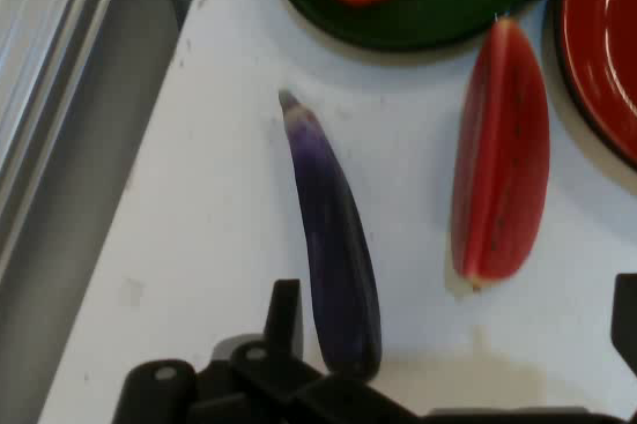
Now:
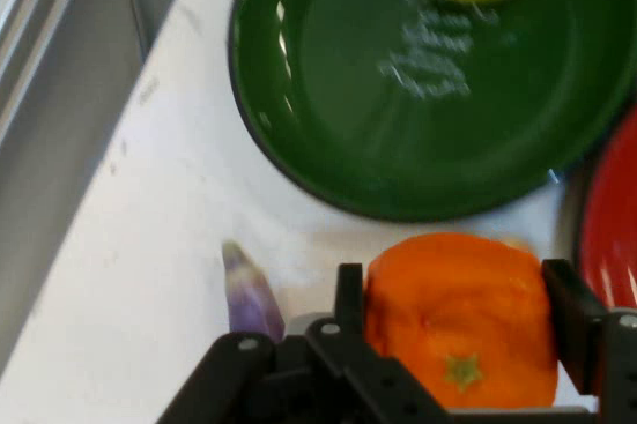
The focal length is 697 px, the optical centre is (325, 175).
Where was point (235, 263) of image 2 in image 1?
[291, 105]
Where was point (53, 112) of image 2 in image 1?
[112, 75]
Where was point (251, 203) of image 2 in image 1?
[296, 69]
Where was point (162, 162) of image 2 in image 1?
[220, 51]
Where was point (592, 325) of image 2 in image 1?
on the gripper
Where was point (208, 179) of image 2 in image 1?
[259, 57]
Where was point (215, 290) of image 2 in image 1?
[275, 141]
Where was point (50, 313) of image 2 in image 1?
[141, 185]
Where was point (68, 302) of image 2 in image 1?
[155, 173]
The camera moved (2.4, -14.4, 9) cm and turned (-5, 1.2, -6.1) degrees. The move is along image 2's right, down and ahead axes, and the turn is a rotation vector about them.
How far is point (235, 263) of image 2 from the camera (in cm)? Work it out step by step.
Match in image 1: (291, 105)
Lens distortion: small
With the camera's turn undone = (291, 105) rotated by (5, -1.2, 6.1) degrees = (287, 39)
Disparity in y = 39 - 263 = -224 px
Pixels from centre = 39 - 175 = -136 px
Depth = (focal length * move down - pixels from centre * move ahead) / disparity = (697 * (-14.4) - (-136) * 9) / (-224) = (-10036.8 - (-1224)) / (-224) = -8812.8 / (-224) = 39.3 cm
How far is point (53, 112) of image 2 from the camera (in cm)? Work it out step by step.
Match in image 1: (112, 75)
Lens distortion: small
With the camera's turn undone = (112, 75) rotated by (5, -1.2, 6.1) degrees = (107, -12)
Disparity in y = -12 - 112 = -124 px
Pixels from centre = -12 - 175 = -187 px
Depth = (focal length * move down - pixels from centre * move ahead) / disparity = (697 * (-14.4) - (-187) * 9) / (-124) = (-10036.8 - (-1683)) / (-124) = -8353.8 / (-124) = 67.4 cm
